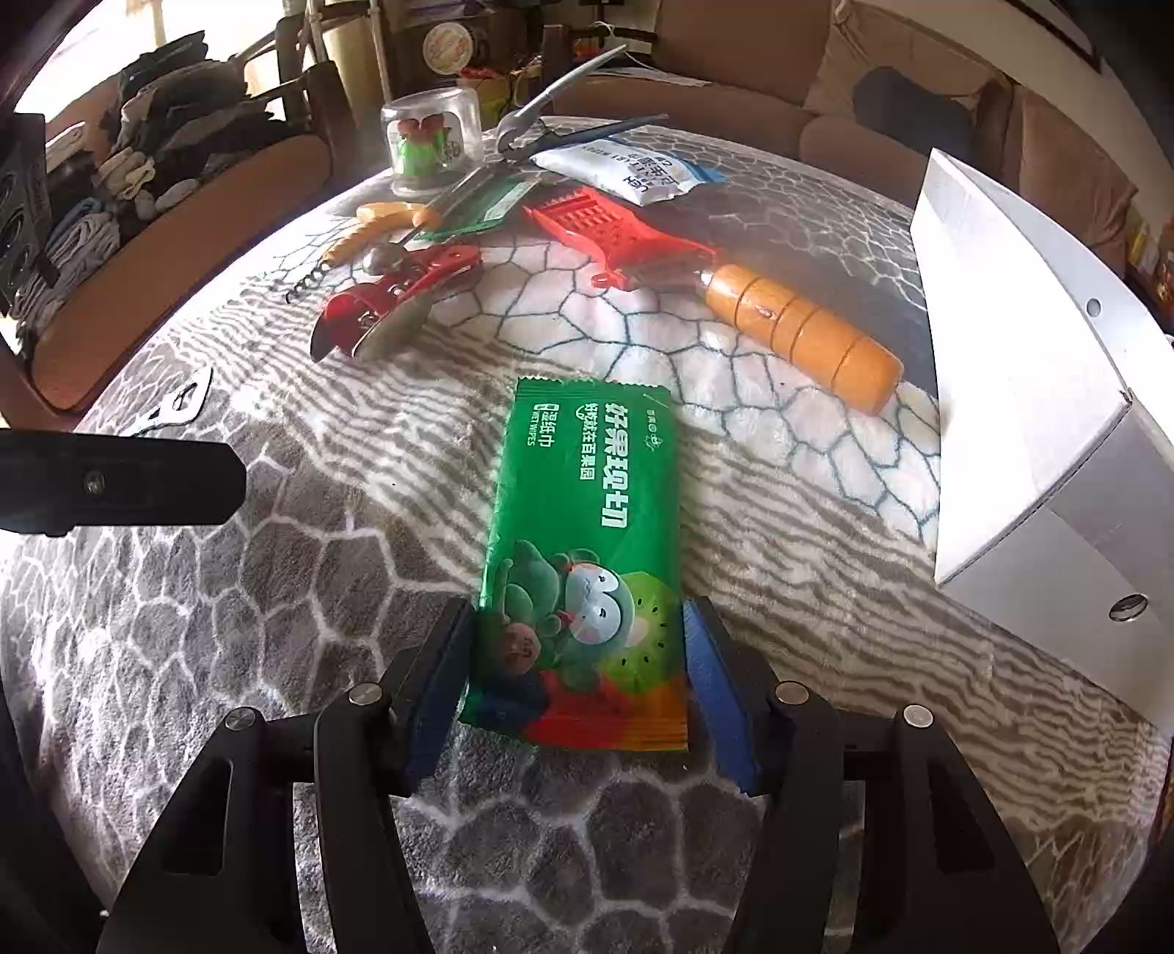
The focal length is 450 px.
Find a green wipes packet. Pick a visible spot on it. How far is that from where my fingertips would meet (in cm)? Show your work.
Where the fingertips would meet: pixel (581, 612), depth ≈ 12.9 cm
Green wipes packet: pixel (580, 643), depth ≈ 11.0 cm
Ahead = object depth − fingertip depth = 11.0 − 12.9 = -1.9 cm
Right of the fingertips ≈ 0.0 cm
Down from the fingertips ≈ 0.3 cm
Straight-line distance = √(ahead² + right² + down²) = √((-1.9)² + 0.0² + 0.3²) = 1.9 cm
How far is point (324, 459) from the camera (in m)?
0.154
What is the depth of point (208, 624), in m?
0.116
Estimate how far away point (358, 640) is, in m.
0.117
